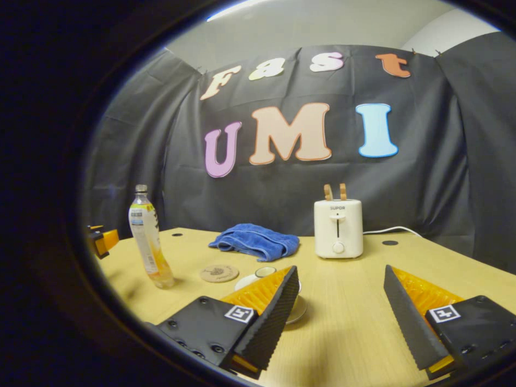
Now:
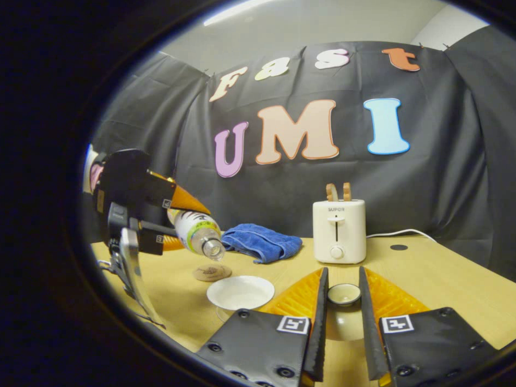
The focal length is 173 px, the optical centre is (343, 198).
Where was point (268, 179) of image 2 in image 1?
[261, 179]
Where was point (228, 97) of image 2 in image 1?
[220, 96]
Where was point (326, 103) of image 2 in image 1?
[320, 106]
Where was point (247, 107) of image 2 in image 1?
[240, 107]
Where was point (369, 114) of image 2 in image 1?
[361, 118]
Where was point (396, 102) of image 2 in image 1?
[386, 107]
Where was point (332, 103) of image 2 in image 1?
[325, 106]
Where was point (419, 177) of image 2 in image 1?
[407, 178]
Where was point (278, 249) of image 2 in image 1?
[280, 247]
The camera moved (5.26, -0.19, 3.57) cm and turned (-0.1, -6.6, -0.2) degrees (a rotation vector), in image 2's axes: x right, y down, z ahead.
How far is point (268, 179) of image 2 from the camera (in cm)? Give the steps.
Match in image 1: (261, 179)
Lens distortion: too large to triangulate
Depth ~ 74.9 cm
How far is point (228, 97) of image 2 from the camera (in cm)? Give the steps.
Match in image 1: (220, 96)
Lens distortion: too large to triangulate
Depth ~ 74.5 cm
